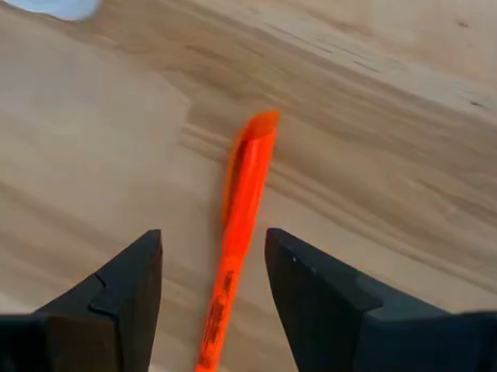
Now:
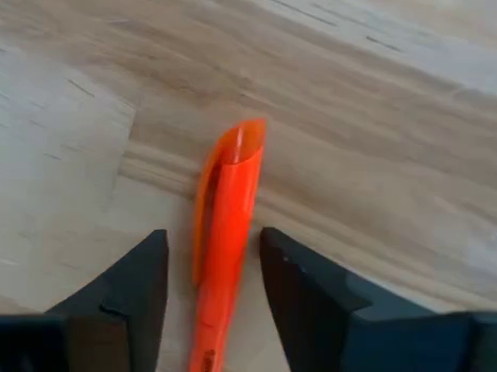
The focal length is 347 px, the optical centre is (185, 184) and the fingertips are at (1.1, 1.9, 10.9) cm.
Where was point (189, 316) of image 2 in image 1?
[215, 250]
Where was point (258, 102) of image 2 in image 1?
[277, 101]
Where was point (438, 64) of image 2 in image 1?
[407, 82]
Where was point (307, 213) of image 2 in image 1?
[308, 182]
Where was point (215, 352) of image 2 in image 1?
[233, 271]
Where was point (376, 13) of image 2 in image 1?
[361, 46]
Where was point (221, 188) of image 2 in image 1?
[243, 165]
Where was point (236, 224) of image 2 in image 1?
[252, 192]
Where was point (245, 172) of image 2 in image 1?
[261, 154]
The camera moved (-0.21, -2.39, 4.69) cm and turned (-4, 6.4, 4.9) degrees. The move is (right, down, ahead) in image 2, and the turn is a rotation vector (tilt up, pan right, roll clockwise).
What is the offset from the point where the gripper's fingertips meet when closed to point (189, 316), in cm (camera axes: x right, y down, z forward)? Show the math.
Match in image 1: (215, 250)
Lens distortion: small
Without the rotation = (215, 250) rotated by (4, -6.4, -4.9) degrees = (181, 224)
Disparity in y = 224 − 316 = -92 px
Pixels from centre = 224 − 184 = 40 px
Depth = (focal length × move down − pixels from centre × move ahead) ÷ disparity = (347 × (-2.39) − 40 × 4.69) ÷ (-92) = (-829.33 − 187.6) ÷ (-92) = -1016.93 ÷ (-92) = 11.1 cm
Right of the camera = (x − centre x) × depth ÷ focal length = (189 − 185) × 11.1 ÷ 347 = 0.1 cm
Down from the camera = (y − centre y) × depth ÷ focal length = (316 − 184) × 11.1 ÷ 347 = 4.2 cm
Offset = (right, down, depth) − fingertips = (0.1, 4.2, 11.1) − (1.1, 1.9, 10.9) = (-1.0, 2.3, 0.2) cm
Between the fingers? no
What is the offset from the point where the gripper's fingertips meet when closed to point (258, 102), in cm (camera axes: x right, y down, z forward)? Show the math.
Match in image 1: (277, 101)
Lens distortion: small
Without the rotation = (277, 101) rotated by (4, -6.4, -4.9) degrees = (230, 71)
Disparity in y = 71 − 102 = -31 px
Pixels from centre = 71 − 184 = -113 px
Depth = (focal length × move down − pixels from centre × move ahead) ÷ disparity = (347 × (-2.39) − (-113) × 4.69) ÷ (-31) = (-829.33 − (-529.97)) ÷ (-31) = -299.36 ÷ (-31) = 9.7 cm
Right of the camera = (x − centre x) × depth ÷ focal length = (258 − 185) × 9.7 ÷ 347 = 2.0 cm
Down from the camera = (y − centre y) × depth ÷ focal length = (102 − 184) × 9.7 ÷ 347 = -2.3 cm
Offset = (right, down, depth) − fingertips = (2.0, -2.3, 9.7) − (1.1, 1.9, 10.9) = (0.9, -4.2, -1.2) cm
Between the fingers? no
